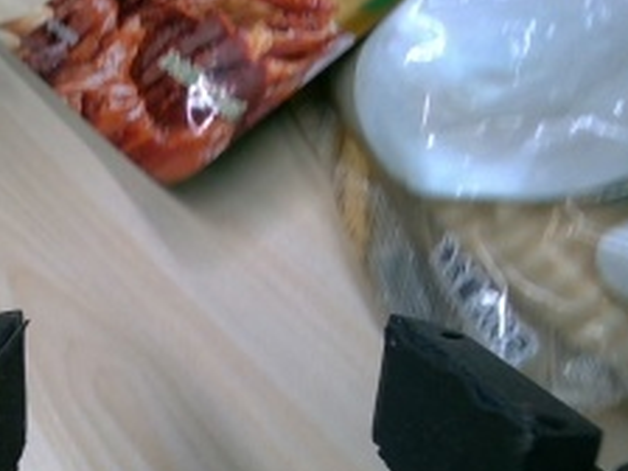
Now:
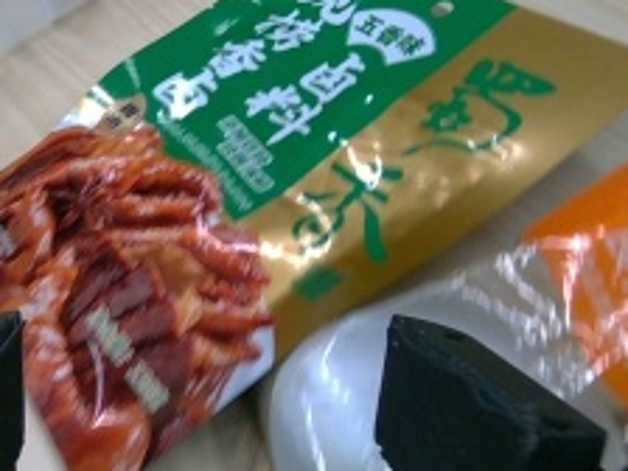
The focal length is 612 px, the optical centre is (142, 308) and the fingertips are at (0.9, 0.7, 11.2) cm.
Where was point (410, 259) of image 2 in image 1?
out of view
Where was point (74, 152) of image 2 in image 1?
out of view
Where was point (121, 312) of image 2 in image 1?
[193, 50]
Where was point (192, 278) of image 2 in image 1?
[260, 16]
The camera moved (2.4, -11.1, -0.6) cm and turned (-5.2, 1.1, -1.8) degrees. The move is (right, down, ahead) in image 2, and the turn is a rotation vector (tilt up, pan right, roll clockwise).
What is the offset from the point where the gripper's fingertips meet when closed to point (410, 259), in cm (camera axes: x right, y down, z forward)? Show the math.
Match in image 1: out of view, so can't triangulate
Estimated depth ≈ 19.2 cm
Right of the camera = (x − centre x) × depth ÷ focal length = (410 − 142) × 19.2 ÷ 612 = 8.4 cm
Down from the camera = (y − centre y) × depth ÷ focal length = (259 − 308) × 19.2 ÷ 612 = -1.5 cm
Offset = (right, down, depth) − fingertips = (8.4, -1.5, 19.2) − (0.9, 0.7, 11.2) = (7.5, -2.2, 8.0) cm
Between the fingers? no
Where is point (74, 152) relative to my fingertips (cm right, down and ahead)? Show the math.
Match in image 1: out of view, so can't triangulate
Estimated depth ≈ 25.4 cm
Right of the camera = (x − centre x) × depth ÷ focal length = (74 − 142) × 25.4 ÷ 612 = -2.8 cm
Down from the camera = (y − centre y) × depth ÷ focal length = (152 − 308) × 25.4 ÷ 612 = -6.5 cm
Offset = (right, down, depth) − fingertips = (-2.8, -6.5, 25.4) − (0.9, 0.7, 11.2) = (-3.7, -7.2, 14.2) cm
Between the fingers? no
